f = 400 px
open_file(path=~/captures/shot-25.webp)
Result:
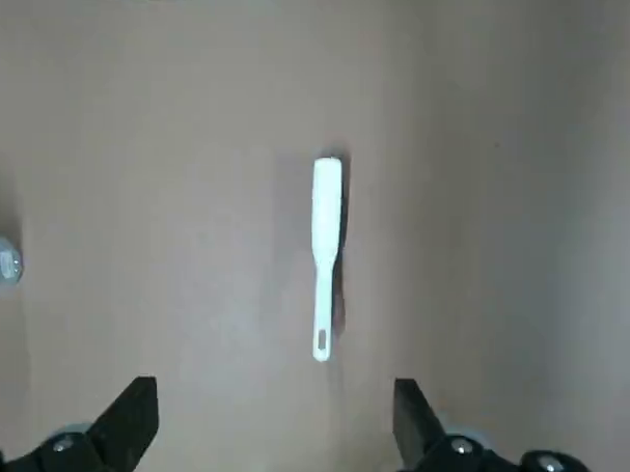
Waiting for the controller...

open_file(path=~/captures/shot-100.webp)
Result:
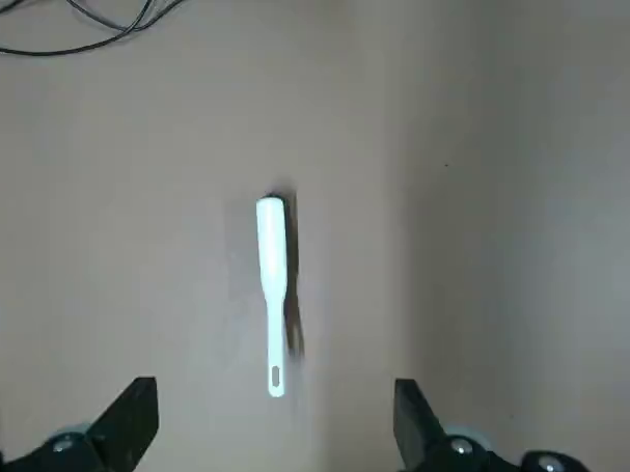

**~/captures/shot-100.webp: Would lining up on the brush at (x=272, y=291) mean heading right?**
No.

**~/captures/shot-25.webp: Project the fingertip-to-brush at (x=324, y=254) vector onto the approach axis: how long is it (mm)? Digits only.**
406

